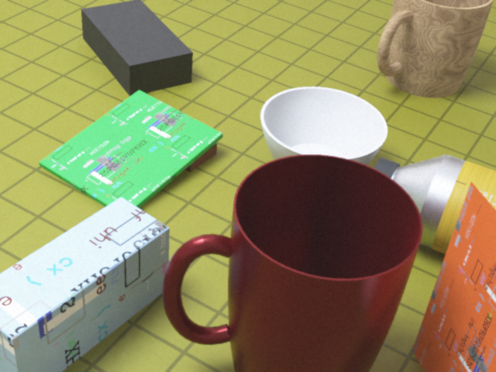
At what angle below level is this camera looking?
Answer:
39°
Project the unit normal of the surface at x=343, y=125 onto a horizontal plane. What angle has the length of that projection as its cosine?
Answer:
24°
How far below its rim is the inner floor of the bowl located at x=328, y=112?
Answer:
41mm
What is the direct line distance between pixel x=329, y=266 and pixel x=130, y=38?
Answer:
314mm
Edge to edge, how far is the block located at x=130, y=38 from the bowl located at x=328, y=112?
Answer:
110mm
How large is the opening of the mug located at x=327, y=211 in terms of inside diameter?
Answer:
89mm
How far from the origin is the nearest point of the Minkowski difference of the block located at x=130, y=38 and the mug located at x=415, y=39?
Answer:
158mm
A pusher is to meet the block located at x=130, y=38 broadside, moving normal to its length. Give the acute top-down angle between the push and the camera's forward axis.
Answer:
59°
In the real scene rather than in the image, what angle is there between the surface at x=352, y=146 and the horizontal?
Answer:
63°
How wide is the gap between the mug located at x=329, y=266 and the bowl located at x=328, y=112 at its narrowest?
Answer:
92mm
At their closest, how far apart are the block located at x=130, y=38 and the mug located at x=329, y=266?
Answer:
255mm
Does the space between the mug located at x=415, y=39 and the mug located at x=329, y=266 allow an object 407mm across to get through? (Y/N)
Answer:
N
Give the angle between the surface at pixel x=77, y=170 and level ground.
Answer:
8°
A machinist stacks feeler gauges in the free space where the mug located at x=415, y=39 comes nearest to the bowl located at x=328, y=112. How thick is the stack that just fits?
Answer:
80mm
